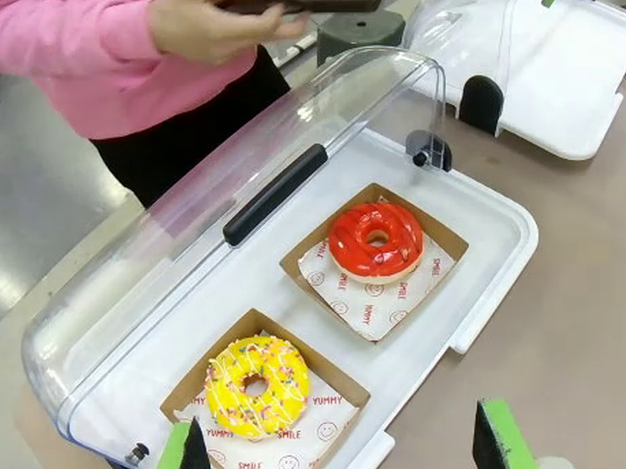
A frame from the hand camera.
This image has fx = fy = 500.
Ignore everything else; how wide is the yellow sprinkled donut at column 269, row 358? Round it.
9 centimetres
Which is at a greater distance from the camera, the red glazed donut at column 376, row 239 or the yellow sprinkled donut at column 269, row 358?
The red glazed donut
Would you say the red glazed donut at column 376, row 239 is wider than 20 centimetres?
No
